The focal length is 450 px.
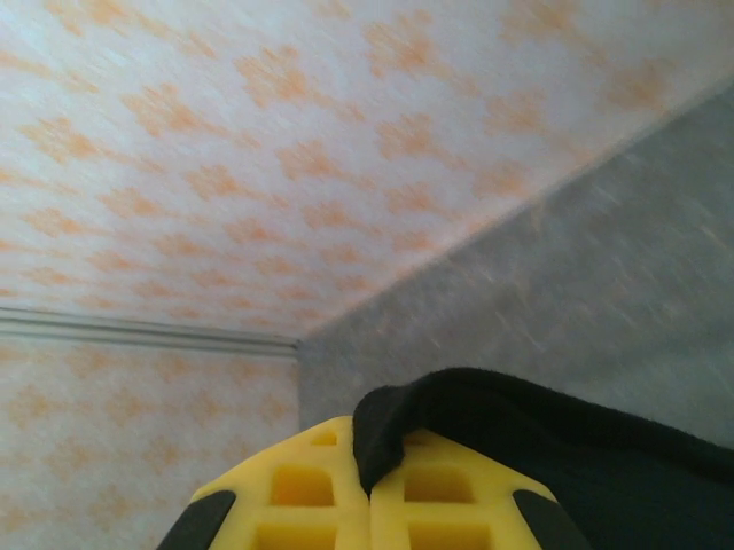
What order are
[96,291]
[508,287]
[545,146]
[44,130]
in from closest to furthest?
[44,130], [545,146], [508,287], [96,291]

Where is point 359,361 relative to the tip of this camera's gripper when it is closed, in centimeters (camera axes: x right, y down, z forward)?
(-1.9, 10.1, 58.4)

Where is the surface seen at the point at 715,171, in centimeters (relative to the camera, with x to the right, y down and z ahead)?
(25.8, -7.5, 33.4)

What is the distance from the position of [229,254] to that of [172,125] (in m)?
0.224

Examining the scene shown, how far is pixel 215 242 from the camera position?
1.741 feet

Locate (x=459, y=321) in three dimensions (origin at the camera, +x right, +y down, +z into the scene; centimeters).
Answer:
(10.2, 5.8, 52.2)

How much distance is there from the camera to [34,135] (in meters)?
0.355

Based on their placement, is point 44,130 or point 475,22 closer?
point 475,22

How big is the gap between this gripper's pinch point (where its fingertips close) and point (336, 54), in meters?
0.289

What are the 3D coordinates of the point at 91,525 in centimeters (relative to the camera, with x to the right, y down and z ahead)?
(-39.4, 35.7, 62.3)

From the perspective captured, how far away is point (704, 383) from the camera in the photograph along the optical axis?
316 millimetres

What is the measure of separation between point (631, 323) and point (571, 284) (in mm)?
65

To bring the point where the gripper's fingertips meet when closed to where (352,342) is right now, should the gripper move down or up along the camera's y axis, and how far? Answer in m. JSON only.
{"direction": "down", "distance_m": 0.076}

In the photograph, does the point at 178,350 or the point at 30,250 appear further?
the point at 178,350

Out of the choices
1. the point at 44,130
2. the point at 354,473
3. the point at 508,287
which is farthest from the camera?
the point at 508,287

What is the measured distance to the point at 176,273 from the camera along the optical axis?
59.5 cm

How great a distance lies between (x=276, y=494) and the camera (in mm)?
67

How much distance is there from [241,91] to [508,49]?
198 mm

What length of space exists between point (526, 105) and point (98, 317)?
2.252 feet

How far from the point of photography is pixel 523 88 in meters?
0.352

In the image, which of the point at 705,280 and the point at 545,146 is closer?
the point at 705,280

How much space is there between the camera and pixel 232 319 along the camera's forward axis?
766mm

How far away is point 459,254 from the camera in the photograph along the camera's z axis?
54.2 cm

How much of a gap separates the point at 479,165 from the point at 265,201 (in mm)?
219

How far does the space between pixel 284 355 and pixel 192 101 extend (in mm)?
620

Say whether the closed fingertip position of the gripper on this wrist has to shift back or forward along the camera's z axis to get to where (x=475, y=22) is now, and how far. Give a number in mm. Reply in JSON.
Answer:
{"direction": "forward", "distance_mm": 204}

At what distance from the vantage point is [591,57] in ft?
1.082
